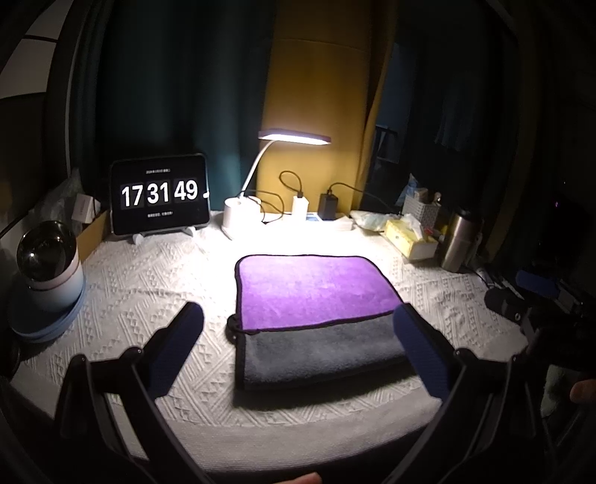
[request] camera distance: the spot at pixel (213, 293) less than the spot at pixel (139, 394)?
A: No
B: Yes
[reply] A
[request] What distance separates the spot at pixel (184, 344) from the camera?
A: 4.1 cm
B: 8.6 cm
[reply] B
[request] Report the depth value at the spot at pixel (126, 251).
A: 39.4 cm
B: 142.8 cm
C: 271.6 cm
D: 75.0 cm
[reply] A
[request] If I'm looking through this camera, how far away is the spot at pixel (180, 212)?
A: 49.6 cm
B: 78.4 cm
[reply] A
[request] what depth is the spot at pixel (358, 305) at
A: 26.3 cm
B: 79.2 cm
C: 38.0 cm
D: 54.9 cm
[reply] C
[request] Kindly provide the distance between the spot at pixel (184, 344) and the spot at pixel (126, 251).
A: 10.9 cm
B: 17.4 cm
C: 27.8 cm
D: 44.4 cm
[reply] D
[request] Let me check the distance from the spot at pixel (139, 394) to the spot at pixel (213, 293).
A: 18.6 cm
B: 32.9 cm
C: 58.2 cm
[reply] B
